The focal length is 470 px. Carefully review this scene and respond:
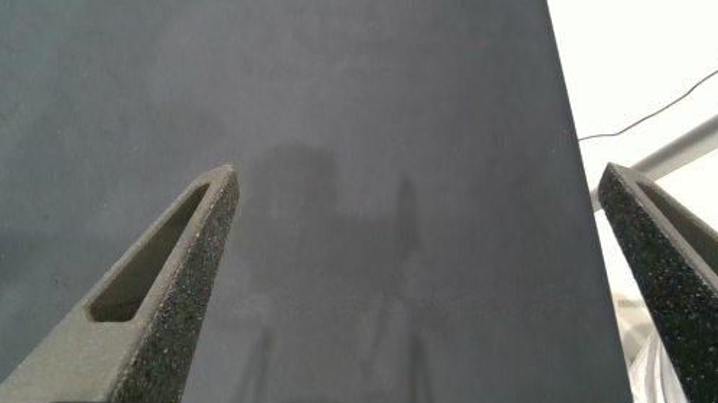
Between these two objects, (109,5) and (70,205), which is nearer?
(70,205)

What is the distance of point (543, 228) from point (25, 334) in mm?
363

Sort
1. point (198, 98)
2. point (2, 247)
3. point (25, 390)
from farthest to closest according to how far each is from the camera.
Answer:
point (198, 98) > point (2, 247) > point (25, 390)

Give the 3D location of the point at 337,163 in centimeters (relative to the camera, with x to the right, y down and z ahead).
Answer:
(-1.6, -2.9, 36.1)

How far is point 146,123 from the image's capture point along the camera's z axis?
0.348m

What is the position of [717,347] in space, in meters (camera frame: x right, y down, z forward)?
(0.062, 0.025, 0.078)

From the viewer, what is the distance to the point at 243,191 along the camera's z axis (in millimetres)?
342

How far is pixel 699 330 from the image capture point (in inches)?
3.24

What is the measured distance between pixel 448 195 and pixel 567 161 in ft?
0.380

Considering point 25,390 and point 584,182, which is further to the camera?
point 584,182

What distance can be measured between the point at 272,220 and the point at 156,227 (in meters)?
0.240

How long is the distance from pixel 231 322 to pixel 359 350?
0.086 metres

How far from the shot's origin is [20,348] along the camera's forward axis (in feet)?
0.937

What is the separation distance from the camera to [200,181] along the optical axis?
0.375 ft

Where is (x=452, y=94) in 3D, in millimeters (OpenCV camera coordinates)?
(81, -92, 400)

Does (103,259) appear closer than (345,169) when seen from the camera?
Yes

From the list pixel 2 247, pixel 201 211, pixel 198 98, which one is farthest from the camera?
pixel 198 98

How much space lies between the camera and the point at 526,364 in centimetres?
33.1

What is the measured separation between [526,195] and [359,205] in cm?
13.9

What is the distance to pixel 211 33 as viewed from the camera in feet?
1.255

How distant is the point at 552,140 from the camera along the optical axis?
15.79 inches

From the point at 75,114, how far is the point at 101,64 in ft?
0.149

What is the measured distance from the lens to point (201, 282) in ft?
0.329
